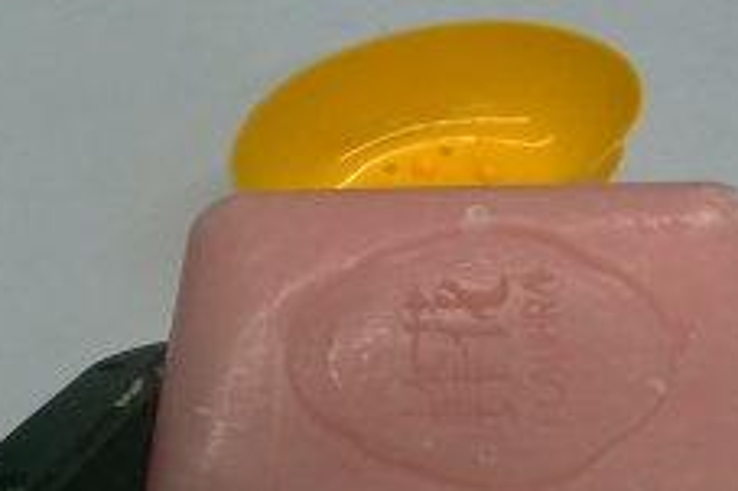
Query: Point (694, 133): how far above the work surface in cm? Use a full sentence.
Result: Measured up from the work surface, point (694, 133) is at 0.0 cm.
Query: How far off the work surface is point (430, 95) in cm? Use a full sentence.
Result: Point (430, 95) is 3.6 cm above the work surface.
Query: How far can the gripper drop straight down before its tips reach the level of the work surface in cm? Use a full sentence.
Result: To bring its tips level with the work surface, the hand must descend 9.9 cm.
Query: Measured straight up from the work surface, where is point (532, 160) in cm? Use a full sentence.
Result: Measured up from the work surface, point (532, 160) is at 2.5 cm.
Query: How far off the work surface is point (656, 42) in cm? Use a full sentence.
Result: Point (656, 42) is 0.0 cm above the work surface.
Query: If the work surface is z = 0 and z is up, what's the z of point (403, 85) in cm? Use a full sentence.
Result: Relative to the work surface, the height of point (403, 85) is 4.2 cm.
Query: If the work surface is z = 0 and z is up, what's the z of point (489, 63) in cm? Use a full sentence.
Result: Relative to the work surface, the height of point (489, 63) is 4.5 cm.
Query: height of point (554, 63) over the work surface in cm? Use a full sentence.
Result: Point (554, 63) is 4.8 cm above the work surface.
